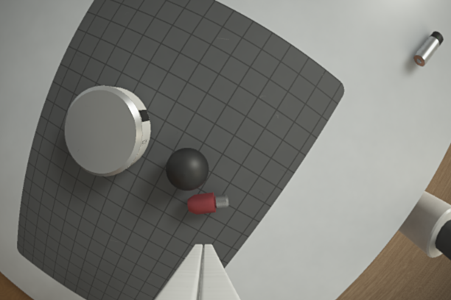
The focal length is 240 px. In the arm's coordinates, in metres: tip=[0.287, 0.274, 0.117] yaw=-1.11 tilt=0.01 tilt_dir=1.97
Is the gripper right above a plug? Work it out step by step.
Plug: at (206, 203)
Going straight down, the gripper lands at: (208, 204)
Gap right in the image ≈ -0.002 m
Gap up in the image ≈ 0.001 m
Image right, in the arm's axes = (cos(yaw), sin(yaw)) = (cos(-1.11), sin(-1.11)) = (0.445, -0.896)
Image up, in the arm's axes = (-sin(yaw), cos(yaw)) = (0.896, 0.445)
Move = gap right · image right + gap up · image up = -0.002 · (0.445, -0.896) + 0.001 · (0.896, 0.445) = (0.000, 0.002) m
Goal = tip + move = (0.287, 0.274) + (0.000, 0.002) = (0.287, 0.276) m
Length of the move = √(0.000² + 0.002²) = 0.002 m
Lined up (within 0.02 m)? 0.002 < 0.02, so yes
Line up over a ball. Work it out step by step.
Ball: at (187, 169)
Going straight down, the gripper lands at: (208, 204)
Gap right in the image ≈ -0.016 m
Gap up in the image ≈ 0.040 m
Image right, in the arm's axes = (cos(yaw), sin(yaw)) = (cos(-1.11), sin(-1.11)) = (0.445, -0.896)
Image up, in the arm's axes = (-sin(yaw), cos(yaw)) = (0.896, 0.445)
Move = gap right · image right + gap up · image up = -0.016 · (0.445, -0.896) + 0.040 · (0.896, 0.445) = (0.029, 0.032) m
Goal = tip + move = (0.287, 0.274) + (0.029, 0.032) = (0.316, 0.306) m
Length of the move = √(0.029² + 0.032²) = 0.043 m
Lined up before moving (within 0.02 m)? 0.043 ≥ 0.02, so no
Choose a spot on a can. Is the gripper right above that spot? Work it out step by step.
Can: at (106, 130)
Going straight down, the gripper lands at: (208, 204)
Gap right in the image ≈ -0.088 m
Gap up in the image ≈ 0.076 m
Image right, in the arm's axes = (cos(yaw), sin(yaw)) = (cos(-1.11), sin(-1.11)) = (0.445, -0.896)
Image up, in the arm's axes = (-sin(yaw), cos(yaw)) = (0.896, 0.445)
Move = gap right · image right + gap up · image up = -0.088 · (0.445, -0.896) + 0.076 · (0.896, 0.445) = (0.029, 0.113) m
Goal = tip + move = (0.287, 0.274) + (0.029, 0.113) = (0.316, 0.387) m
Length of the move = √(0.029² + 0.113²) = 0.117 m
Lined up (within 0.02 m)? 0.117 ≥ 0.02, so no
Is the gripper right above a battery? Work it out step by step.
Battery: at (428, 48)
Going straight down, the gripper lands at: (208, 204)
Gap right in the image ≈ 0.266 m
Gap up in the image ≈ 0.184 m
Image right, in the arm's axes = (cos(yaw), sin(yaw)) = (cos(-1.11), sin(-1.11)) = (0.445, -0.896)
Image up, in the arm's axes = (-sin(yaw), cos(yaw)) = (0.896, 0.445)
Move = gap right · image right + gap up · image up = 0.266 · (0.445, -0.896) + 0.184 · (0.896, 0.445) = (0.283, -0.156) m
Goal = tip + move = (0.287, 0.274) + (0.283, -0.156) = (0.570, 0.118) m
Length of the move = √(0.283² + (-0.156)²) = 0.323 m
Lined up (within 0.02 m)? 0.323 ≥ 0.02, so no
